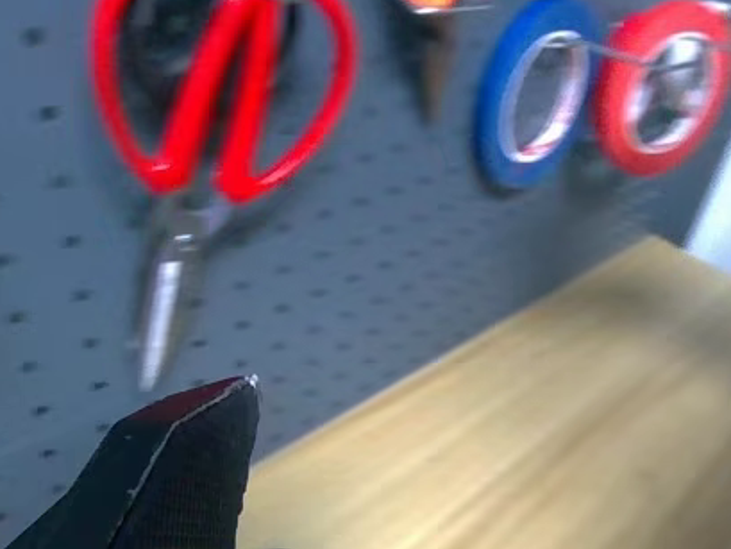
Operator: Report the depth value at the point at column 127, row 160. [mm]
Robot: 249 mm
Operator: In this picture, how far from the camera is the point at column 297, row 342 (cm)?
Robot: 39.3 cm
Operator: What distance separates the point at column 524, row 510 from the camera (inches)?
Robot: 16.1 in
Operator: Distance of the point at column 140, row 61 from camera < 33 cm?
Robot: yes
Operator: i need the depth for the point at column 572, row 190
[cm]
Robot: 53.1 cm
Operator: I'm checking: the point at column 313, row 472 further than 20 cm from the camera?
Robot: yes
